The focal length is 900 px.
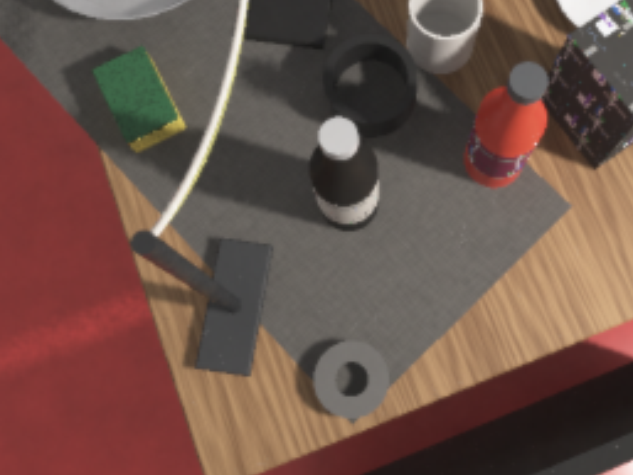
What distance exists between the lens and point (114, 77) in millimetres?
910

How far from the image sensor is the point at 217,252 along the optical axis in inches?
35.23

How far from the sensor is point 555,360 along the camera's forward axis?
5.501 ft

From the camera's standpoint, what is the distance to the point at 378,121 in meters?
0.872

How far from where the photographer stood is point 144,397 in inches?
67.74

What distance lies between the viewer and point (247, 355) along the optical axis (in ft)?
2.865

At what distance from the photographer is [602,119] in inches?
31.54

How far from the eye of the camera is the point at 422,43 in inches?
34.10

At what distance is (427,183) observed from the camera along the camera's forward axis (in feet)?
2.975
